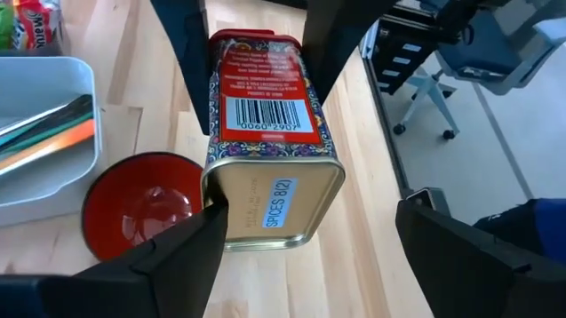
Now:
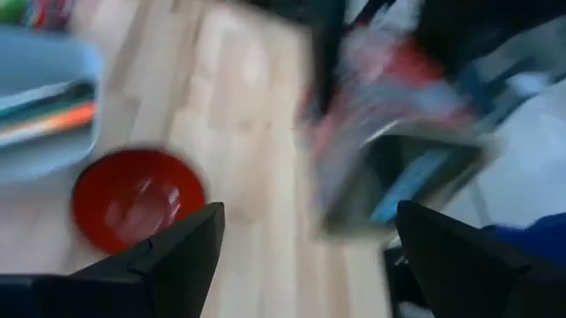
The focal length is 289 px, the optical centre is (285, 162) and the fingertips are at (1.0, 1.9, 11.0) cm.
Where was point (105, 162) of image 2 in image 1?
[110, 176]
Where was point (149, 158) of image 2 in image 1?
[156, 164]
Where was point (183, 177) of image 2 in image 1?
[193, 179]
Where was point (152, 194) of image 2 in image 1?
[164, 201]
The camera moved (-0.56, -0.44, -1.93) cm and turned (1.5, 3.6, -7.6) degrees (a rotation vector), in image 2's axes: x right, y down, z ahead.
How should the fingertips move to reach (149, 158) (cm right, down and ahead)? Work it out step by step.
Match in image 1: (156, 164)
Lens distortion: small
Without the rotation = (156, 164) rotated by (-1.5, -3.6, 7.6) degrees = (134, 153)
Disparity in x = 134 − 149 = -15 px
Pixels from centre = 134 − 285 = -151 px
Depth = (focal length × move right − pixels from centre × move ahead) ÷ disparity = (289 × (-0.56) − (-151) × (-1.93)) ÷ (-15) = (-161.84 − 291.43) ÷ (-15) = -453.27 ÷ (-15) = 30.2 cm
Right of the camera = (x − centre x) × depth ÷ focal length = (149 − 285) × 30.2 ÷ 289 = -14.2 cm
Down from the camera = (y − centre y) × depth ÷ focal length = (158 − 162) × 30.2 ÷ 289 = -0.4 cm
Offset = (right, down, depth) − fingertips = (-14.2, -0.4, 30.2) − (1.0, 1.9, 11.0) = (-15.2, -2.3, 19.2) cm
Between the fingers? no
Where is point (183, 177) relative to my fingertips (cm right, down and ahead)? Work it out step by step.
Match in image 1: (193, 179)
Lens distortion: small
Without the rotation = (193, 179) rotated by (-1.5, -3.6, 7.6) degrees = (170, 173)
Disparity in x = 170 − 183 = -13 px
Pixels from centre = 170 − 285 = -115 px
Depth = (focal length × move right − pixels from centre × move ahead) ÷ disparity = (289 × (-0.56) − (-115) × (-1.93)) ÷ (-13) = (-161.84 − 221.95) ÷ (-13) = -383.79 ÷ (-13) = 29.5 cm
Right of the camera = (x − centre x) × depth ÷ focal length = (183 − 285) × 29.5 ÷ 289 = -10.4 cm
Down from the camera = (y − centre y) × depth ÷ focal length = (177 − 162) × 29.5 ÷ 289 = 1.5 cm
Offset = (right, down, depth) − fingertips = (-10.4, 1.5, 29.5) − (1.0, 1.9, 11.0) = (-11.4, -0.4, 18.5) cm
Between the fingers? no
